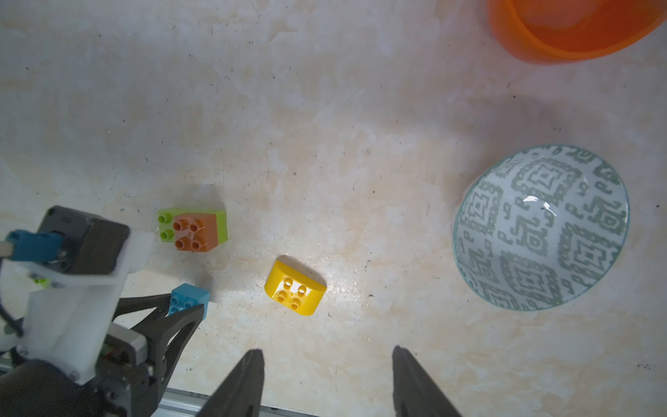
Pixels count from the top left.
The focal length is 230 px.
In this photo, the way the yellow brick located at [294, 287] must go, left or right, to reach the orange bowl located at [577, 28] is right.
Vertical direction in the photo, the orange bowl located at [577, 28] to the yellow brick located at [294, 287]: down.
